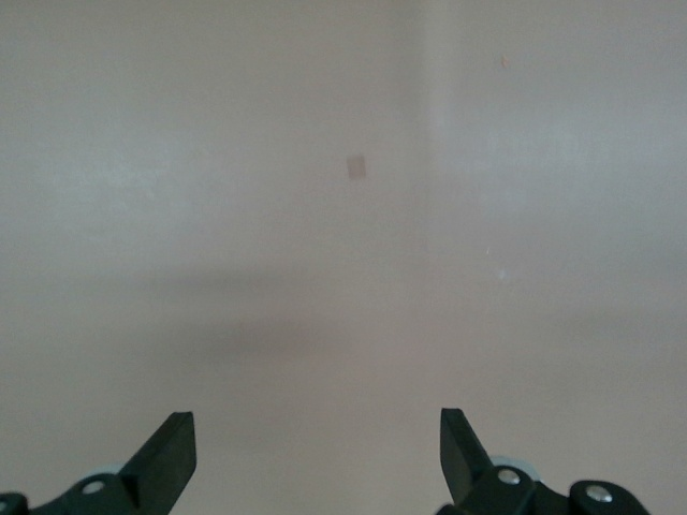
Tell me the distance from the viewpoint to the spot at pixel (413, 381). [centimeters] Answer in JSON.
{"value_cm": 59.5}
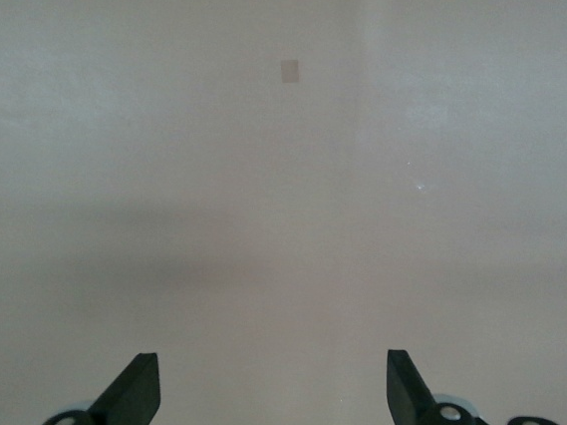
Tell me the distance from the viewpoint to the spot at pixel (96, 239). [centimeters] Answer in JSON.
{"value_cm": 58.1}
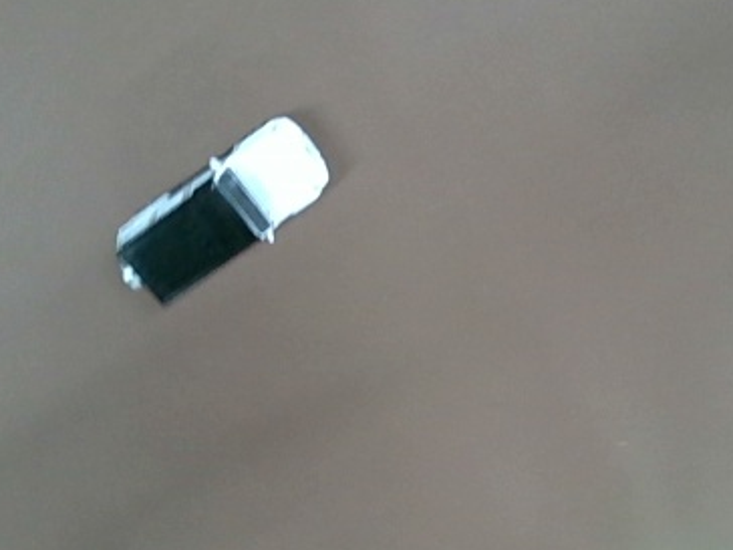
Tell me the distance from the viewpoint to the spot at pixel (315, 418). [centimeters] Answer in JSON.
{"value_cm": 54.2}
